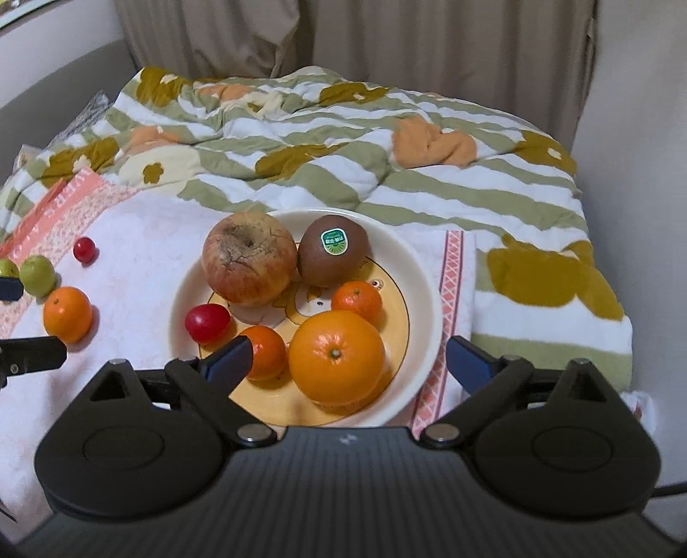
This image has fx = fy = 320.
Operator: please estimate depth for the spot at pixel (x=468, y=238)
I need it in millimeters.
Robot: Seen from the camera, the spot at pixel (x=468, y=238) lies at a depth of 299 millimeters.
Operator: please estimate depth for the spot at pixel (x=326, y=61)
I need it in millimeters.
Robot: Seen from the camera, the spot at pixel (x=326, y=61) lies at a depth of 1153 millimeters.
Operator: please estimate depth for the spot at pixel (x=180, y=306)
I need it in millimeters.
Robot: Seen from the camera, the spot at pixel (x=180, y=306) lies at a depth of 221 millimeters.
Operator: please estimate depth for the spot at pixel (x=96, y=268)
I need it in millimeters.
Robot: Seen from the camera, the spot at pixel (x=96, y=268) lies at a depth of 287 millimeters.
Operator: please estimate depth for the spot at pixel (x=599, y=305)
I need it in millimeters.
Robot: Seen from the camera, the spot at pixel (x=599, y=305) lies at a depth of 322 millimeters.
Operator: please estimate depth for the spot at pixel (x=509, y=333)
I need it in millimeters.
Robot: Seen from the camera, the spot at pixel (x=509, y=333) lies at a depth of 353 millimeters.
